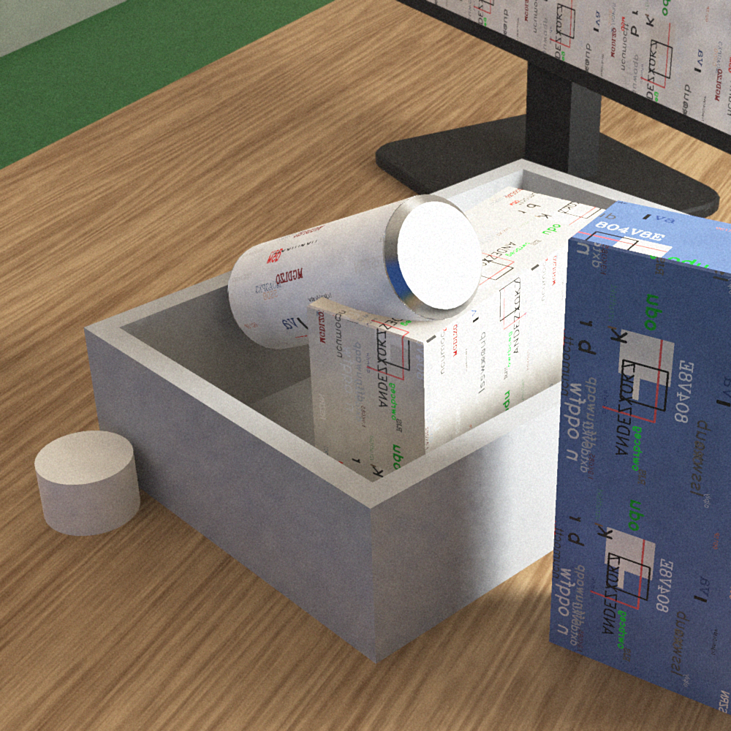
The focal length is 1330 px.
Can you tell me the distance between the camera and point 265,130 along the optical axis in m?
1.068

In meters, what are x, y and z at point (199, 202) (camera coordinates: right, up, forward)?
(-0.117, 0.115, 0.941)

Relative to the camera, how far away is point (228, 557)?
0.586 meters

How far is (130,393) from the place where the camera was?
0.606m

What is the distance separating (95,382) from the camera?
0.631 m

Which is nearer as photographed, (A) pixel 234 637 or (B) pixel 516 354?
(A) pixel 234 637

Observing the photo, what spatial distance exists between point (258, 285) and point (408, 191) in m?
0.347

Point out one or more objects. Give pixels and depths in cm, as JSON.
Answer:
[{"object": "monitor", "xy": [574, 58], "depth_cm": 86.5}]

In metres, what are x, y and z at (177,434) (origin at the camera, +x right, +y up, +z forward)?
(-0.082, -0.030, 0.584)

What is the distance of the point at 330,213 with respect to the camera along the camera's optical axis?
0.917 m

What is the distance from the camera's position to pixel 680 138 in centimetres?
102.2

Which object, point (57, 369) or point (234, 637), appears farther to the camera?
point (57, 369)

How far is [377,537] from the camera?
496 mm

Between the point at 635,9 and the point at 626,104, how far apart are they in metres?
0.060

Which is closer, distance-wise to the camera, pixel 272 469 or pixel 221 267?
pixel 272 469

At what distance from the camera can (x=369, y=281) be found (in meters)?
0.553

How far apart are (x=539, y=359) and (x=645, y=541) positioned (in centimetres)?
16.6

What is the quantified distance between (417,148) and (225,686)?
0.565 m
